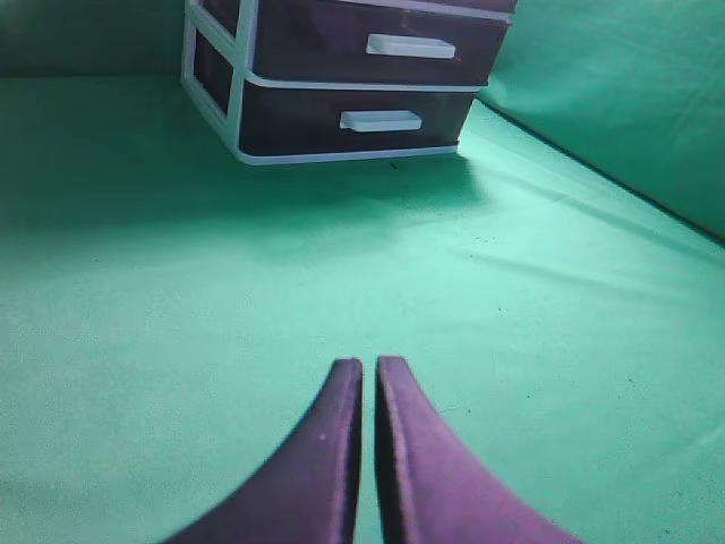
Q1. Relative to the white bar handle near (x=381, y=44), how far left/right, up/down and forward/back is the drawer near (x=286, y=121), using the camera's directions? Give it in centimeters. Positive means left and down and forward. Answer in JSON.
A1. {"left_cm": 11, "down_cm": 8, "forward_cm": 3}

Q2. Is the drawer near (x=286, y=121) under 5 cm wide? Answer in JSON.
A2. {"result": false}

